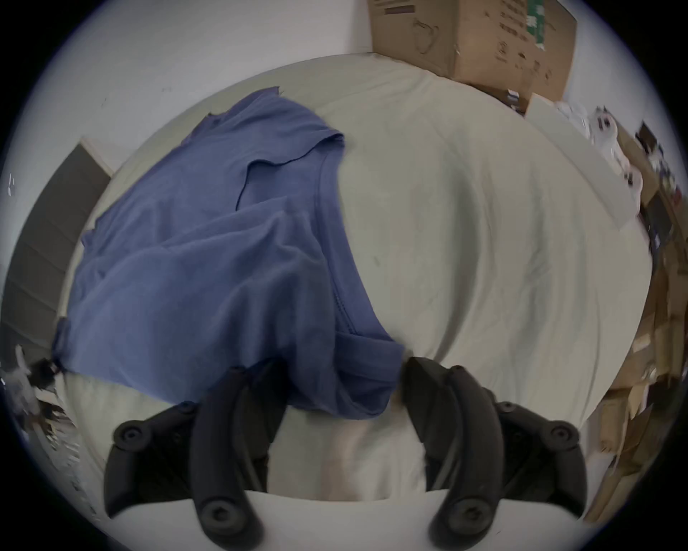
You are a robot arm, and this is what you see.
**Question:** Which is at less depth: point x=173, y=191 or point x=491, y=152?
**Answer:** Point x=491, y=152.

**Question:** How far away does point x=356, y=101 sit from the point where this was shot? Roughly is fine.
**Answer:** ~0.20 meters.

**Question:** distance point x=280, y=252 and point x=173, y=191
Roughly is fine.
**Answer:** ~0.19 meters.

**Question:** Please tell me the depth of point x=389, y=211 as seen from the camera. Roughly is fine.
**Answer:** ~0.13 meters.

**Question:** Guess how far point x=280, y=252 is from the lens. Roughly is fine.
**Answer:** ~0.13 meters.

